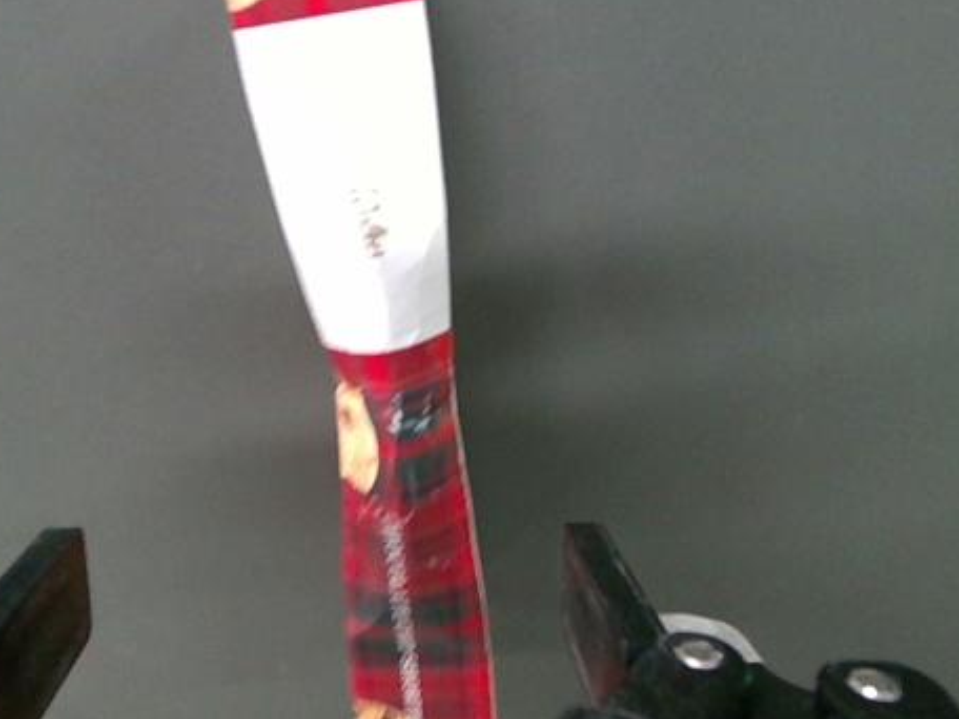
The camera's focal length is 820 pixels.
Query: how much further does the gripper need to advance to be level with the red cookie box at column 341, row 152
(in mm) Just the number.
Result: 22
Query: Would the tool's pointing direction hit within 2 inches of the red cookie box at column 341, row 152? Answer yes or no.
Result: no
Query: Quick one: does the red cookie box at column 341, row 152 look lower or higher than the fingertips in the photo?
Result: higher
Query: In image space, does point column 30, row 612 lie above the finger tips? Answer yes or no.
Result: no
